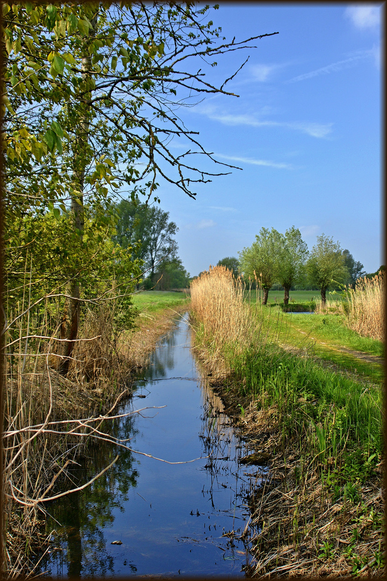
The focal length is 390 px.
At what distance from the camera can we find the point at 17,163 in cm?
345

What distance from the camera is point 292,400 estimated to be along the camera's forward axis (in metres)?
4.67

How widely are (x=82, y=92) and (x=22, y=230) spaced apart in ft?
4.49

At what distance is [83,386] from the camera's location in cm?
555

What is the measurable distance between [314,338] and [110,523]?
28.2 feet

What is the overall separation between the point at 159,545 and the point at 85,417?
234 cm

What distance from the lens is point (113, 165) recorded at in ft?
9.35

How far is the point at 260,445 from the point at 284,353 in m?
2.22

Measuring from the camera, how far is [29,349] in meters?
3.92

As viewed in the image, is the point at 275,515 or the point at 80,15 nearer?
the point at 80,15

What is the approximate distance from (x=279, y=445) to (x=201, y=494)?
1.05 m

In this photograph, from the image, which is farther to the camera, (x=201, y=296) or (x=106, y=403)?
(x=201, y=296)

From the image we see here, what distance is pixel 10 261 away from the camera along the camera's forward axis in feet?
12.2

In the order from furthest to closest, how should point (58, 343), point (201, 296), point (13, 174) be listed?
point (201, 296)
point (58, 343)
point (13, 174)

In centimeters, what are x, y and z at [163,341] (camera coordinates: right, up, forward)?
(-106, -180, 1370)

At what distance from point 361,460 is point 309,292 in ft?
143

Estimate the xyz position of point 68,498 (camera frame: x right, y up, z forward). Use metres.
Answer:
(-1.22, -2.04, 3.79)

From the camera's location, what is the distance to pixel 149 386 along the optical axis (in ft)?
25.4

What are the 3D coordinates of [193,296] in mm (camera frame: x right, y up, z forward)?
(11, -263, 16438)

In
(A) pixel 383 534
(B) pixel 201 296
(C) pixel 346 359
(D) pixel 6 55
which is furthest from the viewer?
(B) pixel 201 296

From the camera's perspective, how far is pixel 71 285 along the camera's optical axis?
530 centimetres

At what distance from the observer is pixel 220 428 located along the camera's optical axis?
5266 mm

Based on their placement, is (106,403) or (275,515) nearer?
(275,515)
